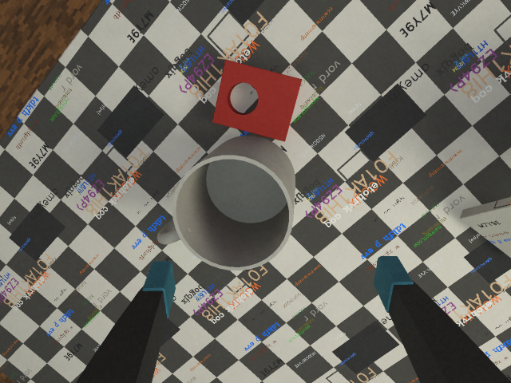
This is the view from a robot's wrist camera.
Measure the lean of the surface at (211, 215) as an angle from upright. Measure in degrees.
0 degrees.

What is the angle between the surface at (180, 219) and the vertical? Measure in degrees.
1 degree.

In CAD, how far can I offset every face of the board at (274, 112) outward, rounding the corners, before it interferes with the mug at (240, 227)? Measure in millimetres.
4 mm.

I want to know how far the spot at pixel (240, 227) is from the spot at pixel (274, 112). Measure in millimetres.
116 mm.

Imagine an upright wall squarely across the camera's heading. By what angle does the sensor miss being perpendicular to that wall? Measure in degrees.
18 degrees.

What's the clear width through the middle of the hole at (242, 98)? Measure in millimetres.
28 mm.

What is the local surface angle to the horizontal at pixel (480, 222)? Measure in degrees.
51 degrees.

